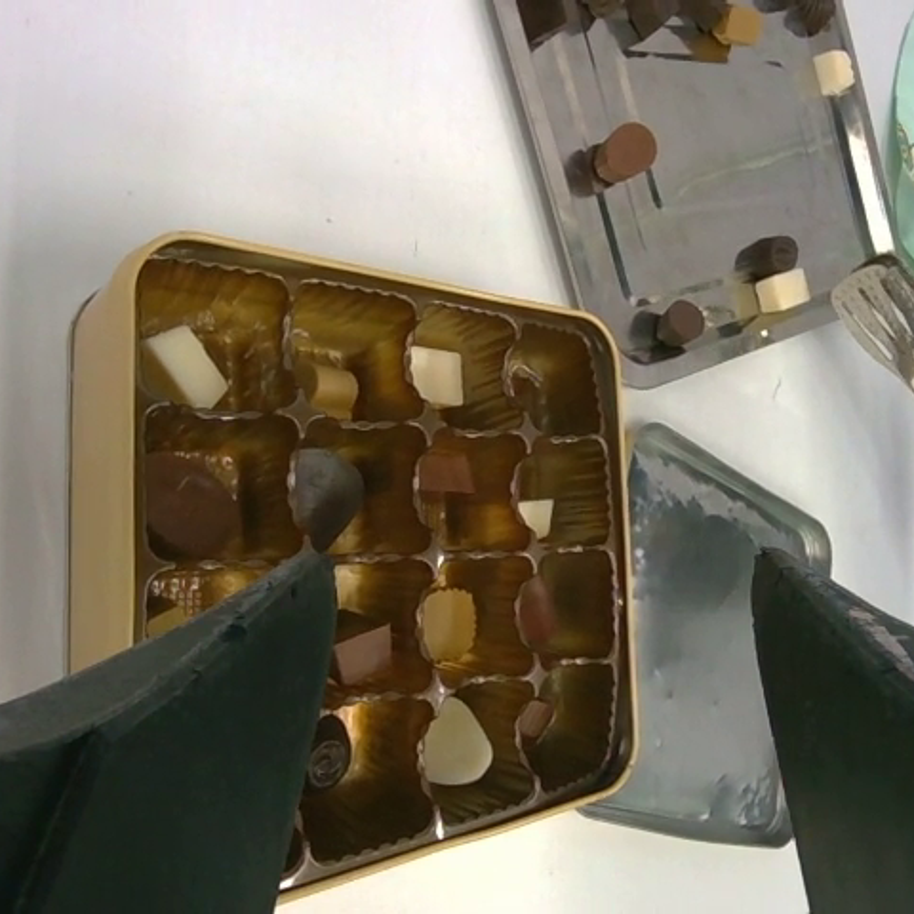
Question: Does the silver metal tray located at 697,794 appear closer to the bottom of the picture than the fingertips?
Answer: yes

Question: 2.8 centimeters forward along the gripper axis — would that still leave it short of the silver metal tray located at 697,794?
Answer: yes

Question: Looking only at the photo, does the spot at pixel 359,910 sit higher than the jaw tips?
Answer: no

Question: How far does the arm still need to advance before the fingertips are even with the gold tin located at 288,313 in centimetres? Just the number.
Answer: 11.2

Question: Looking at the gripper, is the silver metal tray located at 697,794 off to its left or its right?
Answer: right

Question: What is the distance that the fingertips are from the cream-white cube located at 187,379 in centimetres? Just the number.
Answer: 14.2

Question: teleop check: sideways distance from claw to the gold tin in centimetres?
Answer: left by 7.7

